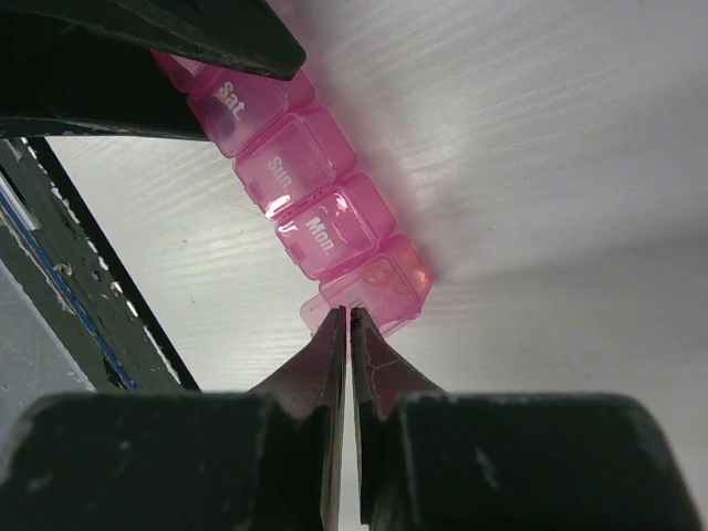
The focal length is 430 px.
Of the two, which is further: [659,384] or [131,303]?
[131,303]

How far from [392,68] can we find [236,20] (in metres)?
0.051

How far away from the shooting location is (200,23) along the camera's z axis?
0.114 metres

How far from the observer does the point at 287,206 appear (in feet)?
0.526

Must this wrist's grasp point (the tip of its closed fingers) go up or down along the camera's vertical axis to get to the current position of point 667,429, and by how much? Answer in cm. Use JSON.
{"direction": "down", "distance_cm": 4.5}

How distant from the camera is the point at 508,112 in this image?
0.136 meters

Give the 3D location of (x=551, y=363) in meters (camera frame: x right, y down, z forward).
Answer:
(0.079, 0.039, 0.172)

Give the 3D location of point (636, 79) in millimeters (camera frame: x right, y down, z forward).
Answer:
(78, -52, 118)

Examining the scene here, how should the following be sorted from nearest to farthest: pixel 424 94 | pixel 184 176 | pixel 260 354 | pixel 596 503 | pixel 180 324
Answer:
pixel 596 503
pixel 424 94
pixel 184 176
pixel 260 354
pixel 180 324

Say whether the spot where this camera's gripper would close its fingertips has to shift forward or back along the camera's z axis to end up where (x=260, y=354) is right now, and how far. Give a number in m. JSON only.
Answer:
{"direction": "forward", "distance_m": 0.101}

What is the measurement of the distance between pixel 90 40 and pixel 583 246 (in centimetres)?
18.0

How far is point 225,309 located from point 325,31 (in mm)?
156

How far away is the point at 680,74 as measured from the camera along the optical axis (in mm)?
114

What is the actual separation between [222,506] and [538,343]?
163 millimetres

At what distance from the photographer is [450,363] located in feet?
0.635

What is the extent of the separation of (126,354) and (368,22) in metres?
0.284

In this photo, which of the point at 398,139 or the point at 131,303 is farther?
the point at 131,303

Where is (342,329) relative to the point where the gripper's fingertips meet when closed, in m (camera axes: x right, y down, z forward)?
(-0.002, 0.002, -0.021)

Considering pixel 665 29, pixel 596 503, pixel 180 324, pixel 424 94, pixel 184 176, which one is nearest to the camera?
pixel 596 503

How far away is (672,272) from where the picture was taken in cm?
13.7

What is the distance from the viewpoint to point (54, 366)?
14.85 inches

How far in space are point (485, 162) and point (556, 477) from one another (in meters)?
0.129

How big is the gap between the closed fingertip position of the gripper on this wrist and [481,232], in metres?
0.057

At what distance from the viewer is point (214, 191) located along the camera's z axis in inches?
8.08

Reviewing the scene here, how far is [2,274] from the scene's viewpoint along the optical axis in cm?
33.4

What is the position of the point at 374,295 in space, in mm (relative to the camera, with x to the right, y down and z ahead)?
(8, 11, 161)
